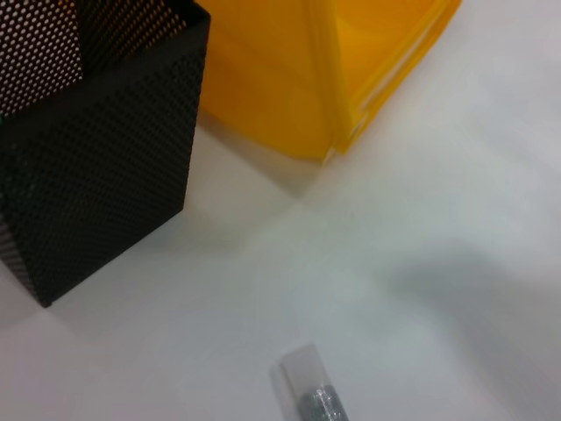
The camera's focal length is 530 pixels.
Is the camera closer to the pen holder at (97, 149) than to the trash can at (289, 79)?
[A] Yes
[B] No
A
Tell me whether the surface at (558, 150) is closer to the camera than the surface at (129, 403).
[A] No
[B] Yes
A
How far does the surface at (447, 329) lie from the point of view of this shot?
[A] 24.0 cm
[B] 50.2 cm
A
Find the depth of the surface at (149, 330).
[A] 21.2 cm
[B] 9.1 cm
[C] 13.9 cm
A
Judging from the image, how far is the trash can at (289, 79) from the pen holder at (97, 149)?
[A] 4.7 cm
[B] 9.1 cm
B
